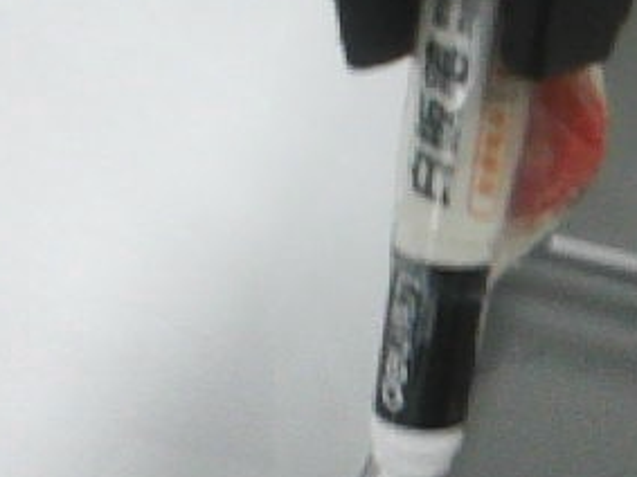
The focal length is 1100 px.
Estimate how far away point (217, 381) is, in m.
0.39
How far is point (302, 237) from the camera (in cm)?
42.1
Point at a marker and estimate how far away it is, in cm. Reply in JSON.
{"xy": [469, 104], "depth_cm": 12.6}
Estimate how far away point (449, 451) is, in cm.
16.3
